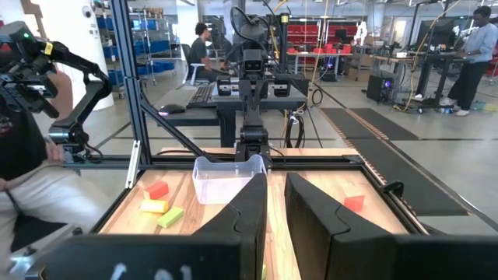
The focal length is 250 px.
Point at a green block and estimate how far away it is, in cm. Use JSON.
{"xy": [173, 214], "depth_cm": 61.2}
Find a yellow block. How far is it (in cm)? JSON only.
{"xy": [156, 206], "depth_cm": 63.1}
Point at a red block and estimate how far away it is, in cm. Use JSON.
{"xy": [156, 190], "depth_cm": 68.4}
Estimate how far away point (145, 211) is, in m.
0.641
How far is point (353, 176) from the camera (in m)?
0.812
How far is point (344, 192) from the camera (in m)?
0.729
